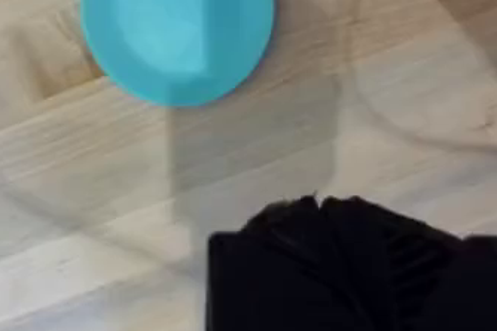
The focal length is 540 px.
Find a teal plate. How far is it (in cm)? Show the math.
Location: (177, 2)
Edge pixels: (79, 5), (276, 5)
Apparent size = 276 - 79 = 197 px
Physical size ≈ 11.6 cm
Depth = focal length * physical size / apparent size = 540 * 11.6 / 197 = 31.8 cm
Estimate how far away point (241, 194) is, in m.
0.370
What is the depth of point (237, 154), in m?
0.361
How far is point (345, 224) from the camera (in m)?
0.173
